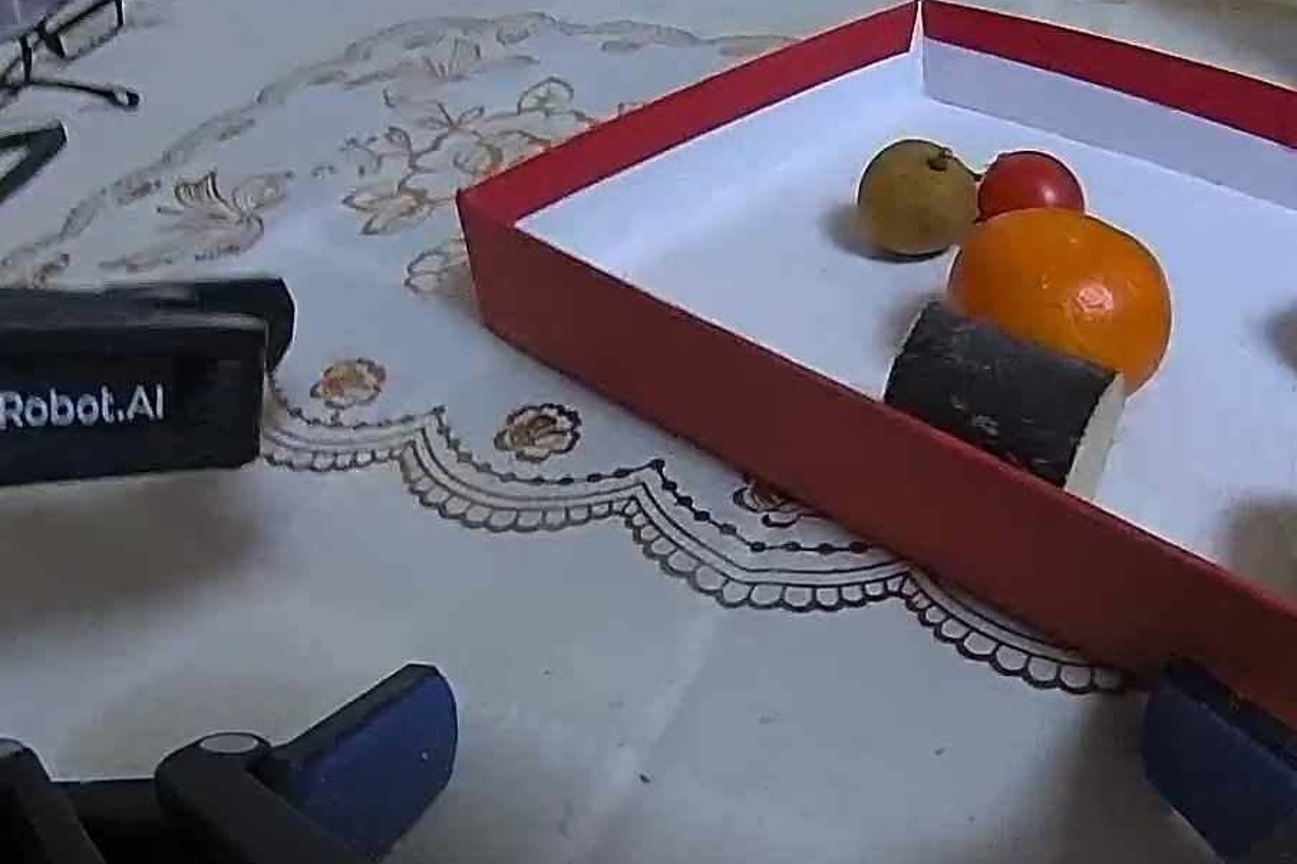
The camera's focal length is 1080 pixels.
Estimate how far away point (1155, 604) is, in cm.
14.5
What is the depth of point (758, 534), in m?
0.191
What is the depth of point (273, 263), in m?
0.271
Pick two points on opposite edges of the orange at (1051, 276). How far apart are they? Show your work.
Physical size ≈ 4.4 cm
Edges: (967, 237), (1168, 330)
Size in pixels = √((1168 − 967)² + (330 − 237)²) = 221 px
